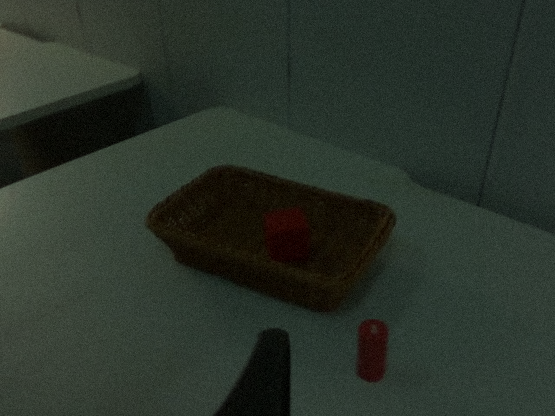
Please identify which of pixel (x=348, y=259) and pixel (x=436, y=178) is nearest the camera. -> pixel (x=348, y=259)
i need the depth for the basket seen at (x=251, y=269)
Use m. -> 0.614 metres
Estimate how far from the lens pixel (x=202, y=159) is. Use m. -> 0.959 metres
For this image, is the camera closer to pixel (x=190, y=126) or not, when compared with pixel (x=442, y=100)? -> no
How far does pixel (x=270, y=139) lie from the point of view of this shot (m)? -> 1.020 metres
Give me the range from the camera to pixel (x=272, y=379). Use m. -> 0.091 metres
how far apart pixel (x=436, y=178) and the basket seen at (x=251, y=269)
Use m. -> 0.405 metres
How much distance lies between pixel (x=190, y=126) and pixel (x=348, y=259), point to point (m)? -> 0.545 metres
